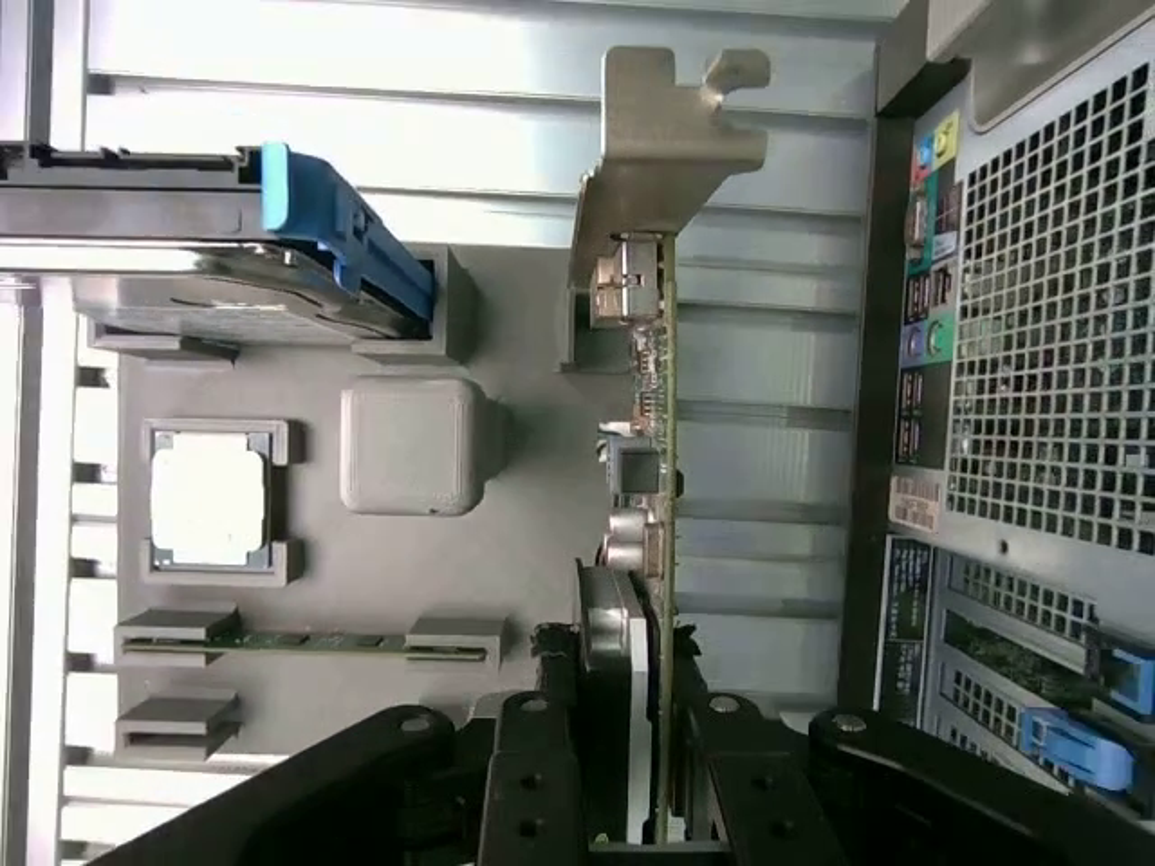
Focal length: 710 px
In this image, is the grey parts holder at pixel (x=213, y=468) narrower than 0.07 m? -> Yes.
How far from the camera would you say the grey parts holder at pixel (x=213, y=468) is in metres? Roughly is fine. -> The camera is 0.27 m from the grey parts holder at pixel (x=213, y=468).
